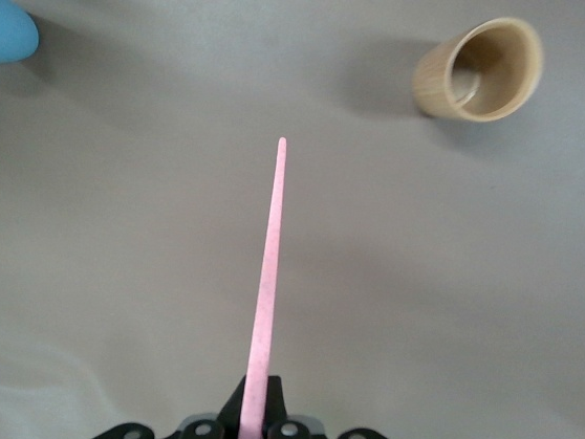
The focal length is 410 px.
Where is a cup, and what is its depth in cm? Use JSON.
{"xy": [482, 73], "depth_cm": 44.7}
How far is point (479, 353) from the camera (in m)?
0.586
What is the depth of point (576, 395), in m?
0.603
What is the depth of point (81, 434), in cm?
66.6
